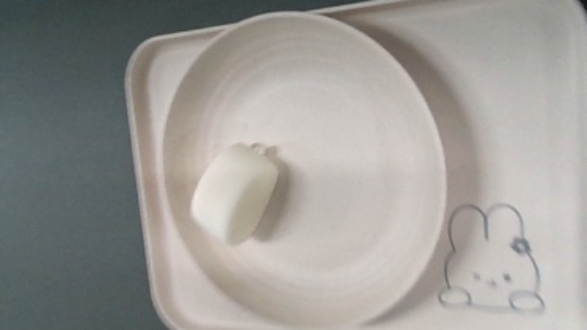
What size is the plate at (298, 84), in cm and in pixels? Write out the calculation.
True size ≈ 19.8 cm
Opposite edges: (304, 13), (304, 326)
Size in pixels = 326 − 13 = 313 px
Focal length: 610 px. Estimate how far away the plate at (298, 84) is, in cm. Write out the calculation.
Depth = focal length × true size ÷ size in pixels = 610 × 19.8 ÷ 313 = 38.6 cm
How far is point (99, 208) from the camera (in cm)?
47.1
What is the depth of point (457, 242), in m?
0.347
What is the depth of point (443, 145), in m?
0.342
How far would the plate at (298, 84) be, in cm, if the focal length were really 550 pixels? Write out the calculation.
Depth = focal length × true size ÷ size in pixels = 550 × 19.8 ÷ 313 = 34.8 cm
